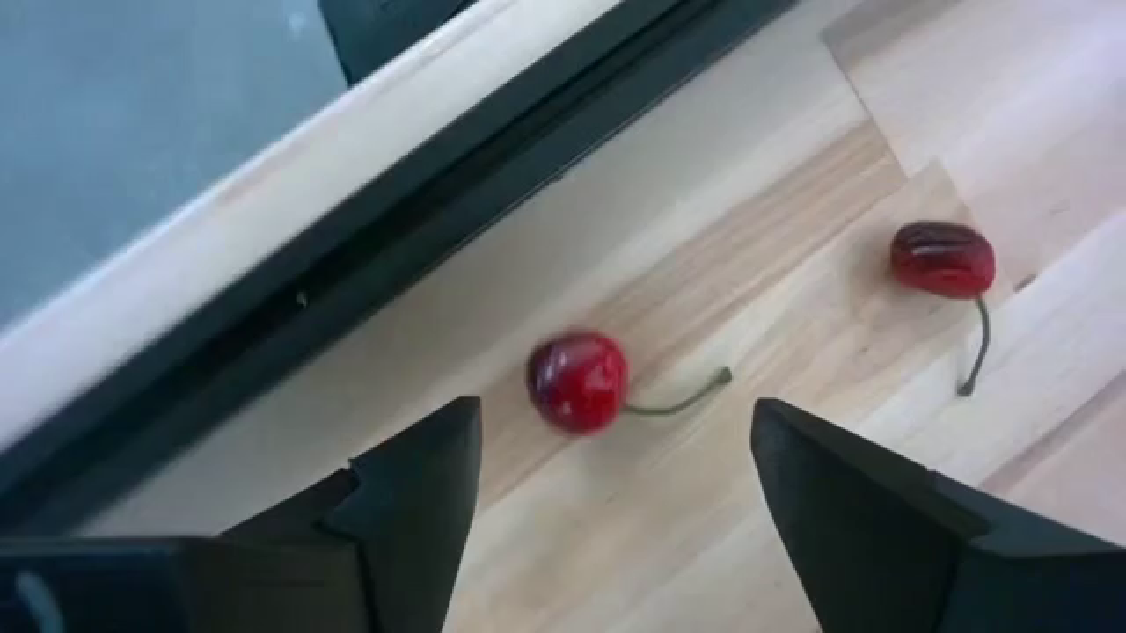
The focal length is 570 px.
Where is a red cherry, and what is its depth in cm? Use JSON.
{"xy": [577, 382], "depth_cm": 12.6}
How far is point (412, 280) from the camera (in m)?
0.13
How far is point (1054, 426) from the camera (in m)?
0.16
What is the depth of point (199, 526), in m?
0.13
